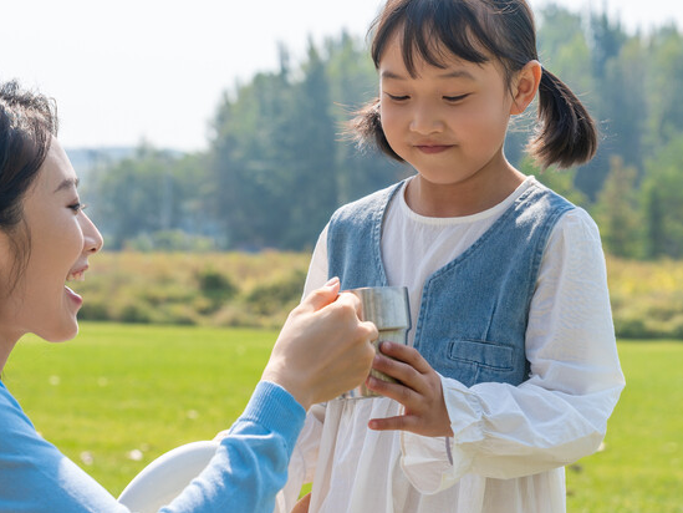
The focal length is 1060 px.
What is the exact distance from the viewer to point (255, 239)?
2420 inches

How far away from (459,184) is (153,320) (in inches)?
1102

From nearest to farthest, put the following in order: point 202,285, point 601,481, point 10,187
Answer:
point 10,187, point 601,481, point 202,285

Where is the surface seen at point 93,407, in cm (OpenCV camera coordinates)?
(-302, 185, 1270)

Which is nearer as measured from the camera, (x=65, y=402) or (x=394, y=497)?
(x=394, y=497)

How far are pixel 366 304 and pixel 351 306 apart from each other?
0.15 m

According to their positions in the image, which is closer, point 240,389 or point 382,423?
point 382,423

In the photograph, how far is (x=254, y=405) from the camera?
1509mm

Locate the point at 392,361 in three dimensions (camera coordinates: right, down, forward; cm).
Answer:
(9, 18, 184)

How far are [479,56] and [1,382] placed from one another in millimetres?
1130

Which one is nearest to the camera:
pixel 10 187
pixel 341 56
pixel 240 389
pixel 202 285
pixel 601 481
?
pixel 10 187

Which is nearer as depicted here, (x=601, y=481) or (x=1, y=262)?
(x=1, y=262)

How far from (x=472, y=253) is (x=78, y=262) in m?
0.82

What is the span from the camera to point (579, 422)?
1.96m

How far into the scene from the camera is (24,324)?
1.66m

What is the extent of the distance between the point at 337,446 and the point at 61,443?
27.5 feet

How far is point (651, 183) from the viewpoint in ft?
189

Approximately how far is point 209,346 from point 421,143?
793 inches

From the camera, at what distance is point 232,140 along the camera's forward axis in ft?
212

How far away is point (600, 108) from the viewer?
235 ft

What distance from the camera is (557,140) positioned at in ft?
7.83

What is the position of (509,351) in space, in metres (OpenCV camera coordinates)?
(0.32, 0.18, 2.08)

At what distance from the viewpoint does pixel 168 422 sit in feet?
38.5
